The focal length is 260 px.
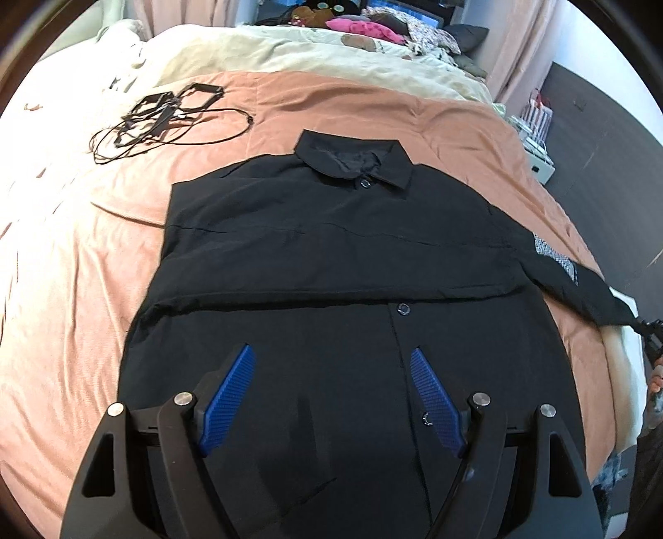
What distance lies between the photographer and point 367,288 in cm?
24.1

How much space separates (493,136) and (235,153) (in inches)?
26.80

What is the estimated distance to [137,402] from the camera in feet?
0.457

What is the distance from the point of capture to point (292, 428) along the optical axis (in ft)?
0.521

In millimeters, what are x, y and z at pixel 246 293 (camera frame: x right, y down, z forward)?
(-71, 10, 208)

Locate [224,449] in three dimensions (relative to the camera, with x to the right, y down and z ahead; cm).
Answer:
(-7.3, 11.6, 13.9)

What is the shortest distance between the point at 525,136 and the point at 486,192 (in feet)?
3.647

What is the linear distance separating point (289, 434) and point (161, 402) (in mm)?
99

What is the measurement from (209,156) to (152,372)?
341 mm

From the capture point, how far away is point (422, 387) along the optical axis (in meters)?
0.096

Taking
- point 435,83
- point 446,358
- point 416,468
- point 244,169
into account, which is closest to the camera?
point 416,468

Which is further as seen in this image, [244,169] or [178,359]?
[244,169]

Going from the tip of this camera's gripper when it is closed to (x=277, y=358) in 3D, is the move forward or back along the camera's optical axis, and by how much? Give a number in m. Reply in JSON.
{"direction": "forward", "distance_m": 0.056}

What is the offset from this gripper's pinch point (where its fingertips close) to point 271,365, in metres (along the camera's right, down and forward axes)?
(-0.045, 0.028, 0.052)

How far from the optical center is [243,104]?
446 mm

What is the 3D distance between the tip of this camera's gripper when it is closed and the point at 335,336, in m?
0.078

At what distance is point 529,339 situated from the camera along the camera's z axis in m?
0.234

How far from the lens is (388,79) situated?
0.599 metres

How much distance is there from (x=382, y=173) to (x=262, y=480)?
0.394 meters

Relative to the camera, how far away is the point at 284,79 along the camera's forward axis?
1.497 feet

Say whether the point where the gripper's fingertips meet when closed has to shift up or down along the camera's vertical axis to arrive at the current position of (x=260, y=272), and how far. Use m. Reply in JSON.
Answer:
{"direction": "up", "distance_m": 0.043}

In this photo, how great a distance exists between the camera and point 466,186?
0.387 metres

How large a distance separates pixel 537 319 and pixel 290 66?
0.868 metres

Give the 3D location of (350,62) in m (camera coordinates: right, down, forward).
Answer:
(0.062, -0.692, 0.592)

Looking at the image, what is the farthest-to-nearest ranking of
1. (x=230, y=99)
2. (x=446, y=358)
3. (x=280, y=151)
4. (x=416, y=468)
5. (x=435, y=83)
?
(x=435, y=83), (x=230, y=99), (x=280, y=151), (x=446, y=358), (x=416, y=468)

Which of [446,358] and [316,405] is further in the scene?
[446,358]

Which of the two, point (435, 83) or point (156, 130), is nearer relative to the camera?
point (156, 130)
